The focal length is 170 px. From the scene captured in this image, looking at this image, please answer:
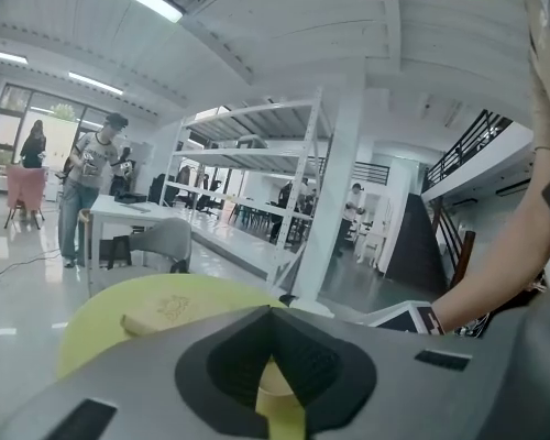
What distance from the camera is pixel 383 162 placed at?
5.973 meters

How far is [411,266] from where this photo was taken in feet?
9.218

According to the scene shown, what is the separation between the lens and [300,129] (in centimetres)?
154.4

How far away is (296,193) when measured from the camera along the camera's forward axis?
3.561 ft

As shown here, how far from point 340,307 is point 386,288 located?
124.2 cm

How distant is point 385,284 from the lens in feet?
7.602

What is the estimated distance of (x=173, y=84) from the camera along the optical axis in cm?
234.3

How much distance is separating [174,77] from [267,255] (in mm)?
3461

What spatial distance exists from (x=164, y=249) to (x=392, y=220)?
3840mm

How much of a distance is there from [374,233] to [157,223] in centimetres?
392.3

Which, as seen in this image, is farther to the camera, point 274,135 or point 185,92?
point 185,92

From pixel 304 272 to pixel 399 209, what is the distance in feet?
8.244

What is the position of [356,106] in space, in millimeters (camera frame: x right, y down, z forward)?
(781, -1084, 1294)

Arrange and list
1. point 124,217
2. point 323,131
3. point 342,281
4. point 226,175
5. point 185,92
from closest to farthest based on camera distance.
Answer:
point 124,217
point 323,131
point 342,281
point 185,92
point 226,175

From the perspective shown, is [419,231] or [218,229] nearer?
[218,229]

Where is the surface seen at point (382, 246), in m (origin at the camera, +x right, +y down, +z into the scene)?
(2.406, 0.610, 3.318)

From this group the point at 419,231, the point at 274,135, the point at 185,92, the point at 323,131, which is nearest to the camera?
the point at 323,131

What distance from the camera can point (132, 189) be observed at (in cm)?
367.6

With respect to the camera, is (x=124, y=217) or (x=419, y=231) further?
(x=419, y=231)

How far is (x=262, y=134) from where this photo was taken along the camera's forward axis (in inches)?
74.85

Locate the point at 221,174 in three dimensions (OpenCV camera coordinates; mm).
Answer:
(-2339, -2007, 6920)

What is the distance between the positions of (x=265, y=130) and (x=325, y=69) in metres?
1.039

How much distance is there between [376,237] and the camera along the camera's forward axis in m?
3.404
